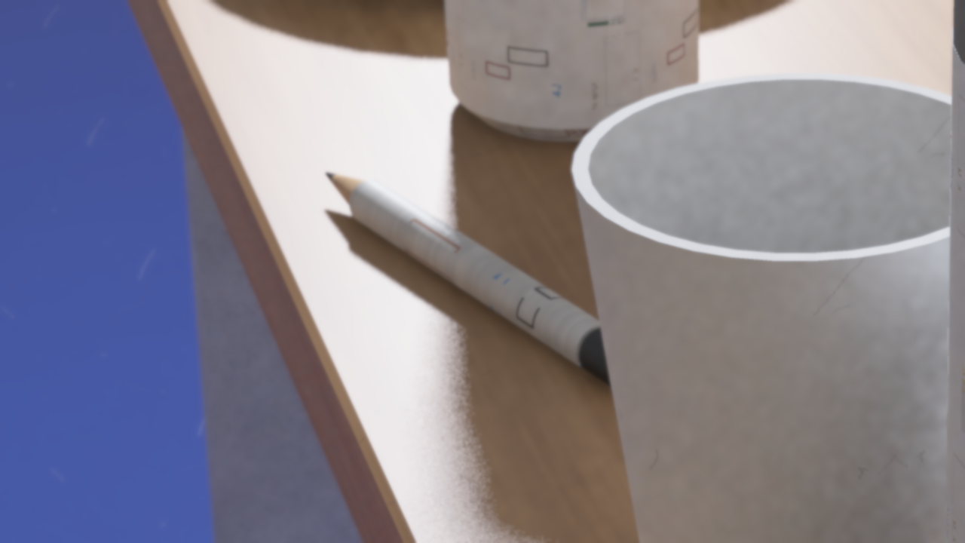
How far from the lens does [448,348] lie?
908mm

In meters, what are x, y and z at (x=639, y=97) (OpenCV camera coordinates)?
(0.039, -0.043, 1.001)

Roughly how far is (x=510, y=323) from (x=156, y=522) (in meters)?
1.84

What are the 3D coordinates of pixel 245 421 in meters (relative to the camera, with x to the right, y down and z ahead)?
(-0.147, 0.093, 2.491)

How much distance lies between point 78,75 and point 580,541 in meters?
2.65

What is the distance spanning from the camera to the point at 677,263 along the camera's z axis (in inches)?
28.87

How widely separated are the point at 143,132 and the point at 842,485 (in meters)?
2.61

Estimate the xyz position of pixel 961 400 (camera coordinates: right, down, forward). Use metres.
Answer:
(0.082, 0.022, 0.689)

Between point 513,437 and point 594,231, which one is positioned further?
point 513,437

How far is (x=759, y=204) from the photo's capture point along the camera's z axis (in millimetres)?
806

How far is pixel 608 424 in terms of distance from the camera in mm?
873

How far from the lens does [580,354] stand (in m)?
0.89

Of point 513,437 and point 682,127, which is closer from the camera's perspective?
point 682,127

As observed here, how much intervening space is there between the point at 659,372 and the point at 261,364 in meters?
1.73

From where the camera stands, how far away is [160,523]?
2736 mm

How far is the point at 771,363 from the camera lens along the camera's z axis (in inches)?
29.01

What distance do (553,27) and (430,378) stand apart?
0.424 ft

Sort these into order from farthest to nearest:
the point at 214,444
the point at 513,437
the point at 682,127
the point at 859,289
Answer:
the point at 214,444 → the point at 513,437 → the point at 682,127 → the point at 859,289

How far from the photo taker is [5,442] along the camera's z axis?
2849mm

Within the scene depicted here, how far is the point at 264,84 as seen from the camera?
104.9 cm

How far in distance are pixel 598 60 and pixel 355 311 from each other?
0.11 meters

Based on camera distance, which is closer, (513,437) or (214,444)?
(513,437)

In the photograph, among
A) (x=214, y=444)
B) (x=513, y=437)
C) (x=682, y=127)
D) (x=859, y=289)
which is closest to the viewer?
(x=859, y=289)
